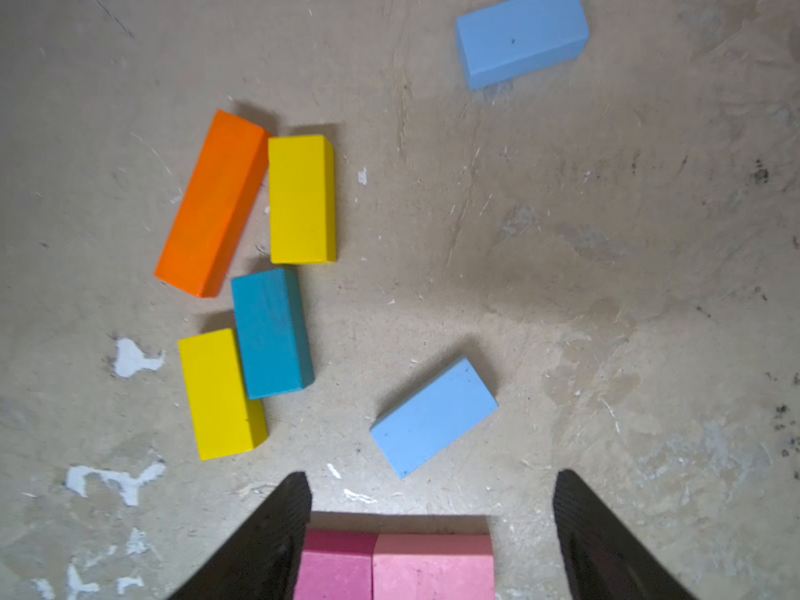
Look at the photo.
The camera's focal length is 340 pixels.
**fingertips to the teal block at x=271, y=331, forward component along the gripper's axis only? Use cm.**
Still 8.4 cm.

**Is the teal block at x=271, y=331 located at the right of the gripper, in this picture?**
No.

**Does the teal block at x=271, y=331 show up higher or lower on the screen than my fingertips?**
In the picture, the teal block at x=271, y=331 appears higher than the fingertips.

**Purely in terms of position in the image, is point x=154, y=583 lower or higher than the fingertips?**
In the image, point x=154, y=583 appears lower than the fingertips.

